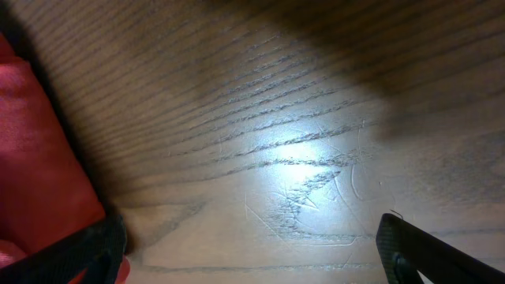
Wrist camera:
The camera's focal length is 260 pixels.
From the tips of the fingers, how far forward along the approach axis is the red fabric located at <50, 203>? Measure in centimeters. Around 5.1 cm.
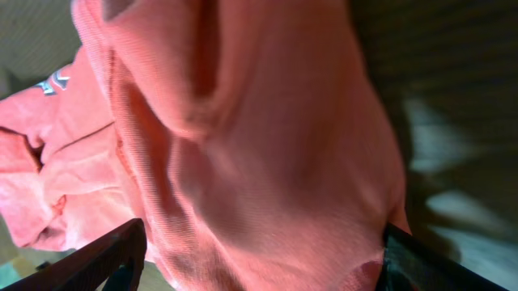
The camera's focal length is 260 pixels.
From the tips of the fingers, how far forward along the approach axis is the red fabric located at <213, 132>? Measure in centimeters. Around 1.2 cm.
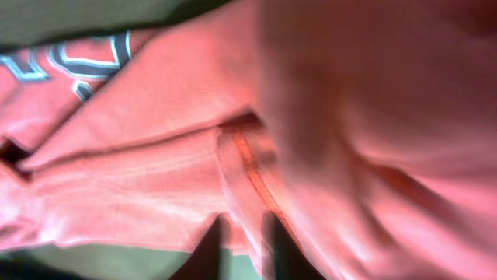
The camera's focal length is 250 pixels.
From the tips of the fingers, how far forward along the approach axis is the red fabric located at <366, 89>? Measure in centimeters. Around 2.5 cm.
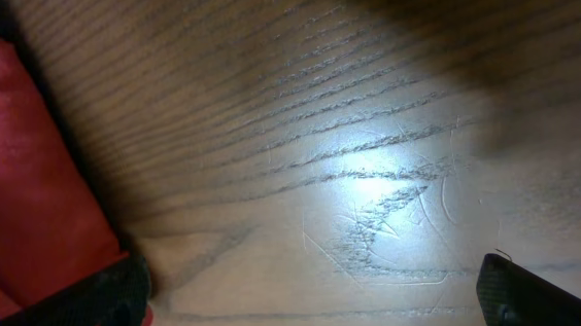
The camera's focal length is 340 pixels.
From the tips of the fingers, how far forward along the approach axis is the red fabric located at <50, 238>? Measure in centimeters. Around 5.3 cm.
